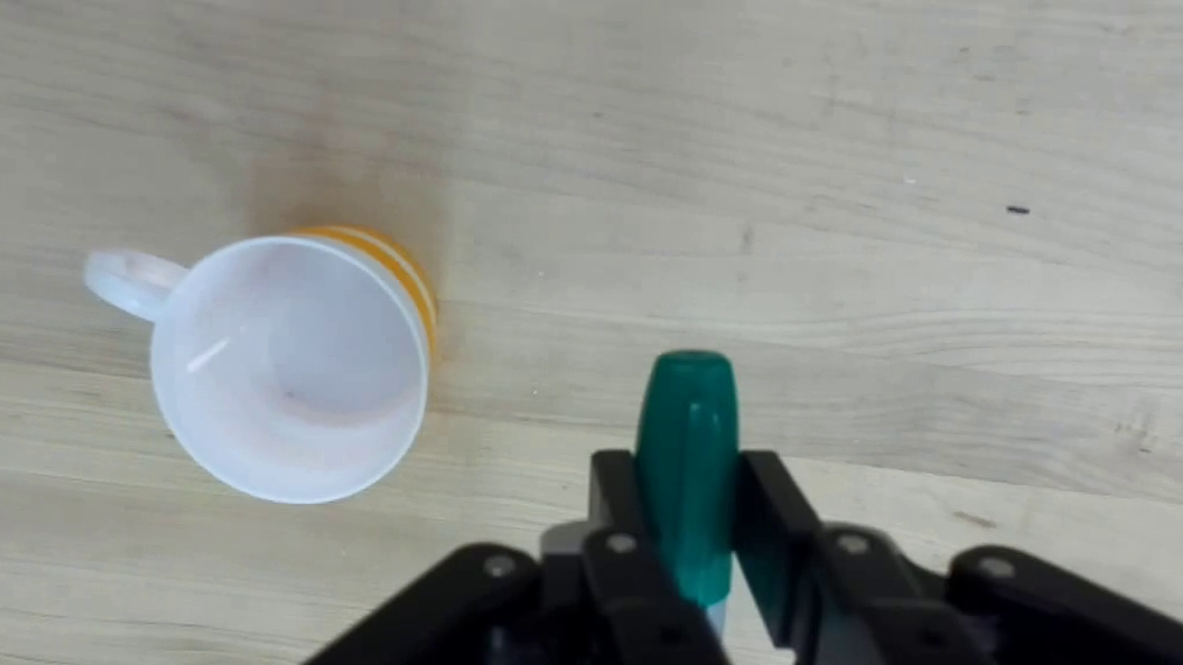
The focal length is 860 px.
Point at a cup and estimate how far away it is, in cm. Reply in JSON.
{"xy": [293, 336], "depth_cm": 30.3}
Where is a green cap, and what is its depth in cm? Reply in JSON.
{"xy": [687, 421], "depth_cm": 16.6}
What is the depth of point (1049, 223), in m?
0.307
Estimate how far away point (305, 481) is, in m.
0.252
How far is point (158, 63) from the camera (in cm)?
28.1
